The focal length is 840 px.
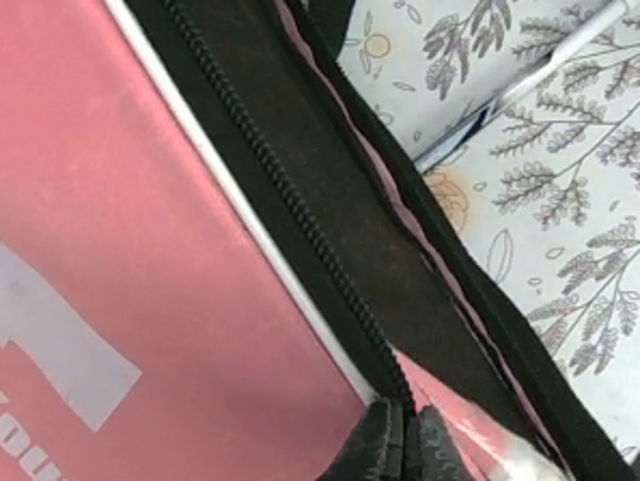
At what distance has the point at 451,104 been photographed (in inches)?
12.42

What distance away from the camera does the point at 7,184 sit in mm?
161

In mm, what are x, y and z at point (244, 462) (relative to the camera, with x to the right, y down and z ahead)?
(-14, 42, 159)

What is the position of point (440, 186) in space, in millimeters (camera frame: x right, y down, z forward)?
(45, -20, 310)

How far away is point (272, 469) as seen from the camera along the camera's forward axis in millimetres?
157

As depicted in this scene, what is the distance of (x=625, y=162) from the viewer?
31.0 centimetres

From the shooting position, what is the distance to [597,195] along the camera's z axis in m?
0.307

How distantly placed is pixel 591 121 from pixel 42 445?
0.742 ft

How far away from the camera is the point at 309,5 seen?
0.314 meters

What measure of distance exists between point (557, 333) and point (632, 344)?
0.029 m

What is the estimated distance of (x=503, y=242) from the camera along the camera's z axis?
0.305m

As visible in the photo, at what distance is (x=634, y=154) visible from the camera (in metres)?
0.310

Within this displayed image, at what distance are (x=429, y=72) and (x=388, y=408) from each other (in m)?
0.203

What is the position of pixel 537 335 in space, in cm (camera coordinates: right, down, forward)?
(7.9, 3.4, 29.6)

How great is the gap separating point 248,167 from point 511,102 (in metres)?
0.186

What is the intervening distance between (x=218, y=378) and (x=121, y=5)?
0.217 ft

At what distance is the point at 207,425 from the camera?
0.161 m
